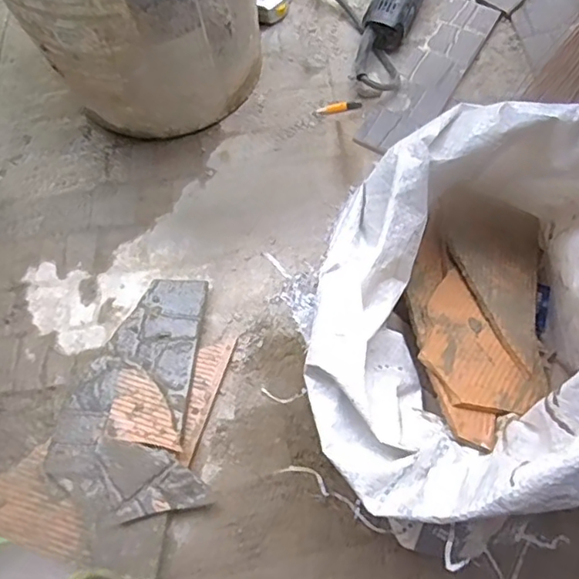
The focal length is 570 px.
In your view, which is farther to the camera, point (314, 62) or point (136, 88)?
point (314, 62)

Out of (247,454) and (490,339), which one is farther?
(247,454)

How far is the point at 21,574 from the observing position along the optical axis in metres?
0.474

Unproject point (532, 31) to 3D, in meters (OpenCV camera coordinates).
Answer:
(0.346, -0.367, 0.729)

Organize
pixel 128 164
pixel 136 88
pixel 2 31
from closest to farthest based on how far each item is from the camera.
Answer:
pixel 136 88 < pixel 128 164 < pixel 2 31

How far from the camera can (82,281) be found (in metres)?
0.655

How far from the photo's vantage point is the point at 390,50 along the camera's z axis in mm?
741

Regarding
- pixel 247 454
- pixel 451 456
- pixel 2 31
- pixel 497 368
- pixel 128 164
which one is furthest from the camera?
pixel 2 31

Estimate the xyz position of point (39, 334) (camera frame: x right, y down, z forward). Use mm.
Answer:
(-255, 41, 638)

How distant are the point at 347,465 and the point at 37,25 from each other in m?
0.510

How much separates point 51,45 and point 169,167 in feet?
0.599

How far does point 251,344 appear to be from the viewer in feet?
2.001

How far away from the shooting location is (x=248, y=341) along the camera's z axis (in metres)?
0.612

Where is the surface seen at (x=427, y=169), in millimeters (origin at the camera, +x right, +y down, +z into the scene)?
(104, -90, 405)

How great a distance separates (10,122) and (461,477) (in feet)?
2.240

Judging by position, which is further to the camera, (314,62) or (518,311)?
(314,62)

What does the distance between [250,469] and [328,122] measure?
1.373 feet

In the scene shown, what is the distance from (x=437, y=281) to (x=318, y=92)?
0.351m

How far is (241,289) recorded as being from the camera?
2.086ft

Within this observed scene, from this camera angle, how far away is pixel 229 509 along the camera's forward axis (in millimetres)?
556

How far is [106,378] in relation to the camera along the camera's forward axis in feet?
1.931

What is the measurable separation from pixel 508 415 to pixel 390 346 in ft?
0.354

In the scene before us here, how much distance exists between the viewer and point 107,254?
669mm
